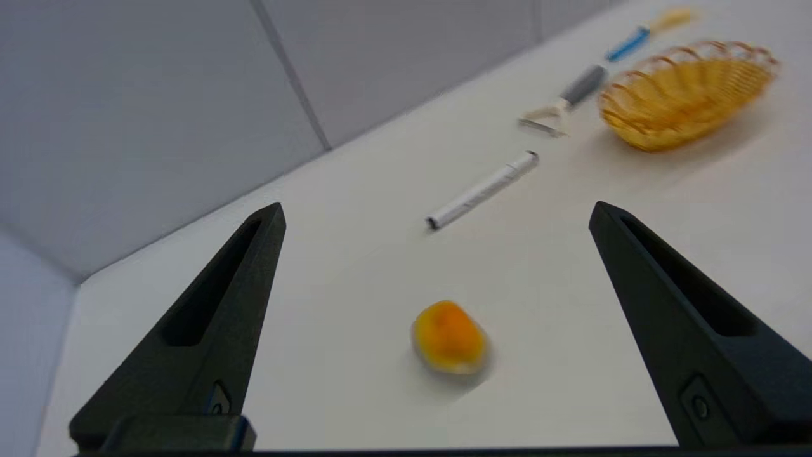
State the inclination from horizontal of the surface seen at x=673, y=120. 5°
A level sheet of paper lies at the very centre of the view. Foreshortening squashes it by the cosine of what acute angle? 48°
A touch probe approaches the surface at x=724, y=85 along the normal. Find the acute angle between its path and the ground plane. 61°
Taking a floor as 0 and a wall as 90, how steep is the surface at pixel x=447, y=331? 11°
